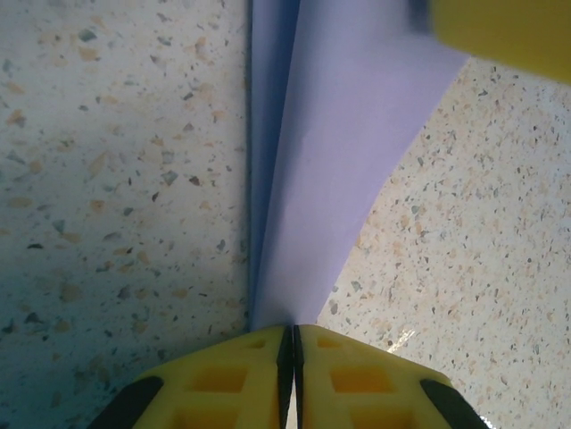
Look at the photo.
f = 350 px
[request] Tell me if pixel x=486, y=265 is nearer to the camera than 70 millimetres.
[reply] No
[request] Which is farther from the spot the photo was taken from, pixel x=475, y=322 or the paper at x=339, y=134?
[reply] Pixel x=475, y=322
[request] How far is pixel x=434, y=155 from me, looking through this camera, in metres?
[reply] 0.118 metres
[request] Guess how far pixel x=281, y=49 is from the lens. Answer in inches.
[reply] 3.3 inches
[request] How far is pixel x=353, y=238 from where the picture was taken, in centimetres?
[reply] 10.1 centimetres
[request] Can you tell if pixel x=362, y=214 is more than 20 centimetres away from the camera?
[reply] No
